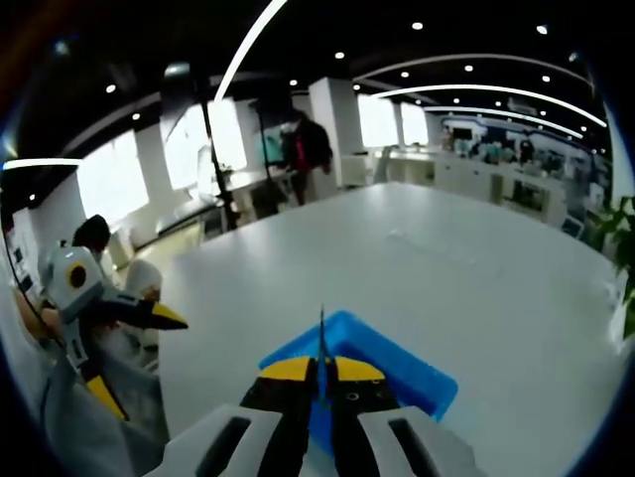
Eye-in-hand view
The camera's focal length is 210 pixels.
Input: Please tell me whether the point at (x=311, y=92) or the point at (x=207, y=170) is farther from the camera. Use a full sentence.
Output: For the point at (x=311, y=92) versus the point at (x=207, y=170), the deeper object is the point at (x=311, y=92).
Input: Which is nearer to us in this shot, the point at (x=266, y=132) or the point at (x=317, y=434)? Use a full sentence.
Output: Of the point at (x=266, y=132) and the point at (x=317, y=434), nearest the camera position is the point at (x=317, y=434).
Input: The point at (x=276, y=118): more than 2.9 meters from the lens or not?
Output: No.
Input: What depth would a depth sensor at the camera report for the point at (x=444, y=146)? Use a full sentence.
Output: The z-distance from the camera to the point at (x=444, y=146) is 3.74 meters.
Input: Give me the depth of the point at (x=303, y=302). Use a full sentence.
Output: The camera depth at the point at (x=303, y=302) is 0.35 meters.
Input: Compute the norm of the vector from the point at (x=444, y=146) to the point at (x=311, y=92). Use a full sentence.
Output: The actual distance between the point at (x=444, y=146) and the point at (x=311, y=92) is close to 3.16 meters.
